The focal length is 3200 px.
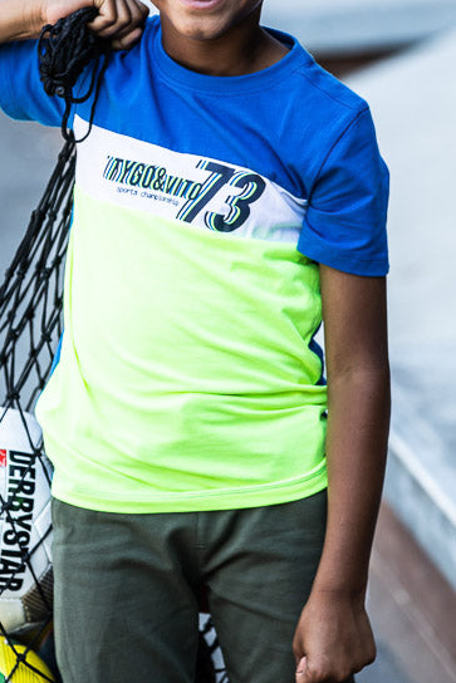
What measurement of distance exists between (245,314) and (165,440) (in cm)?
21

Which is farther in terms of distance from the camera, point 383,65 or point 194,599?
point 383,65

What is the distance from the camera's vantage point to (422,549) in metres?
6.88

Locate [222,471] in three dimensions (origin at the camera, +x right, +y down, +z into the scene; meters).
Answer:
(-0.01, 0.18, 4.44)

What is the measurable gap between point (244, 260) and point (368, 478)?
35cm

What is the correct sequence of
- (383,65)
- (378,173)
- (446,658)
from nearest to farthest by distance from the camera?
1. (378,173)
2. (446,658)
3. (383,65)

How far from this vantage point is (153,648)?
4551mm

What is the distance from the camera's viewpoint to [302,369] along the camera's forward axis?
4.54 m

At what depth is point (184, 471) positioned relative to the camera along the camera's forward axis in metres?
4.44

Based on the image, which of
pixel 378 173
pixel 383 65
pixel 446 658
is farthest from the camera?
pixel 383 65

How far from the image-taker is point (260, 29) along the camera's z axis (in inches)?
178

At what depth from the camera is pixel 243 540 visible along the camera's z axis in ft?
14.7

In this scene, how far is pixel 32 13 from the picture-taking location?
4.64 meters

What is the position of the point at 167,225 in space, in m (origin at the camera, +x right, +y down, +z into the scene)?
(-0.08, -0.16, 4.42)

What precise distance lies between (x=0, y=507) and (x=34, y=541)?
0.08m

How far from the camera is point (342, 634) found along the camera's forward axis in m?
4.40

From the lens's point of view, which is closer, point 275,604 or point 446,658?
point 275,604

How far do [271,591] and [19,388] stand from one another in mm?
878

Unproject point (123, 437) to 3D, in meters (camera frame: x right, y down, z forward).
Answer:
(-0.15, 0.13, 4.47)

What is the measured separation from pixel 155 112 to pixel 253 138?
0.62ft

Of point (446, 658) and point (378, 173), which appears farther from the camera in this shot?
point (446, 658)

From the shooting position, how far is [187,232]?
14.5ft

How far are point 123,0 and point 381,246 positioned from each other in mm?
620
